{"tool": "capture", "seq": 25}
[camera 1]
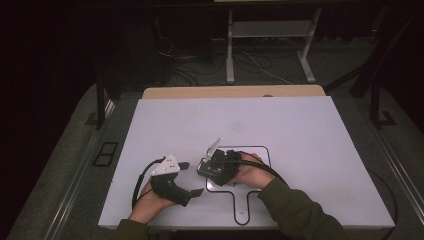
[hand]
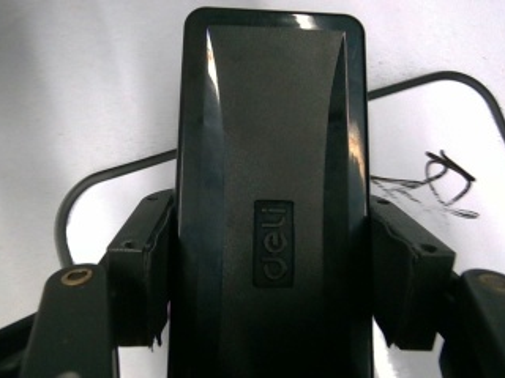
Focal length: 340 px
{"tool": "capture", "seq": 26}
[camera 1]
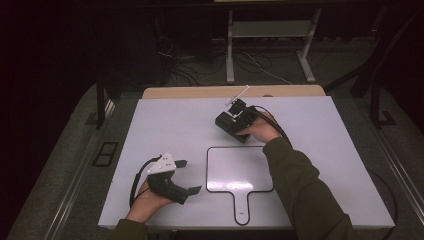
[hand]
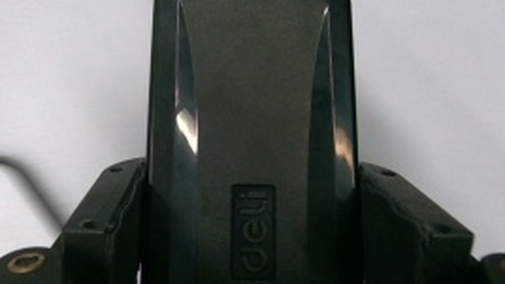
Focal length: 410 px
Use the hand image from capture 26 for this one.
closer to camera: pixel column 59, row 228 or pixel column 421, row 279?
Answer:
pixel column 421, row 279
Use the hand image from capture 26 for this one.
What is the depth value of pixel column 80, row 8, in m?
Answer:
0.181
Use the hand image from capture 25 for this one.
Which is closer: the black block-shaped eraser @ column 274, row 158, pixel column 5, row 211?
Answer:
black block-shaped eraser @ column 274, row 158
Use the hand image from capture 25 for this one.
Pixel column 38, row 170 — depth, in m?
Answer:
0.109
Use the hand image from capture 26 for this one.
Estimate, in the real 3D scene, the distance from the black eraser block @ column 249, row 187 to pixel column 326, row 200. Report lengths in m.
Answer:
0.015
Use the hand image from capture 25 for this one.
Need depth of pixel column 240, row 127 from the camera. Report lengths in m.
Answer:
0.079
